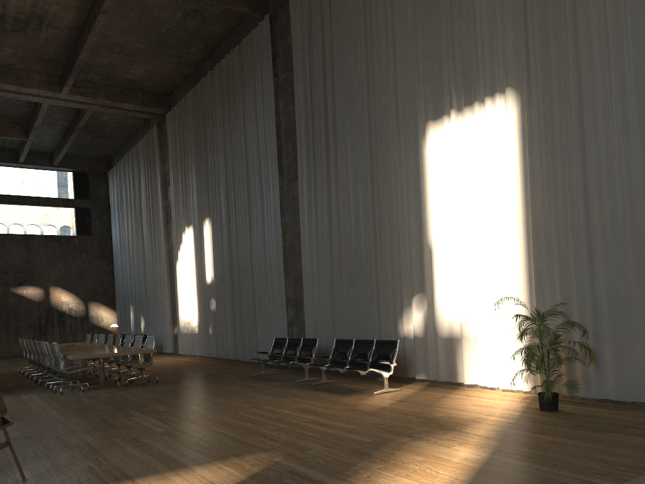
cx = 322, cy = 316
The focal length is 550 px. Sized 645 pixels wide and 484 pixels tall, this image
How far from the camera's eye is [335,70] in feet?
37.5

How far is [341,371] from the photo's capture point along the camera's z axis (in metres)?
9.91

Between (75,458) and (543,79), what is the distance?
7.49m

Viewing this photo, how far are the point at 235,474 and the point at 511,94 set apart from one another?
6517 millimetres

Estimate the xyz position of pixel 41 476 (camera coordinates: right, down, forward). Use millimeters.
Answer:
(-2583, 1462, 5084)

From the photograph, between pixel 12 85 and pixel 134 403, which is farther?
pixel 12 85

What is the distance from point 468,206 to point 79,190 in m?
23.6

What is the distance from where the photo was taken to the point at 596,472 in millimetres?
4361

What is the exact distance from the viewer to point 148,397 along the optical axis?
388 inches

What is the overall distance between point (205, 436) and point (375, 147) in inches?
257

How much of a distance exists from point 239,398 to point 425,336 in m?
3.33

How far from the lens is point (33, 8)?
1396 centimetres

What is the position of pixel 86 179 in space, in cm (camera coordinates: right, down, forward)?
(-1159, -672, 2719)

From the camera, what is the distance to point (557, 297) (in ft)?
24.6

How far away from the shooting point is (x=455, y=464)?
4780mm

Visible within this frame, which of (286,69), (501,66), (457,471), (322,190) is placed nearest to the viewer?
(457,471)

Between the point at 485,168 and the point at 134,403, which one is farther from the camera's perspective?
the point at 134,403

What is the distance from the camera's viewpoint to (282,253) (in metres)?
13.6

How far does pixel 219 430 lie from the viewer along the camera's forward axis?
6.71 meters

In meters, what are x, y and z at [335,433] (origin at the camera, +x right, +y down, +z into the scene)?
(0.14, 1.31, 6.19)

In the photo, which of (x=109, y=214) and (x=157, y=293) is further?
(x=109, y=214)

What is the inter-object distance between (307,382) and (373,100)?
5500 millimetres

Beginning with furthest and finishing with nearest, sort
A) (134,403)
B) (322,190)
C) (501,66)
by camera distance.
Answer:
(322,190)
(134,403)
(501,66)
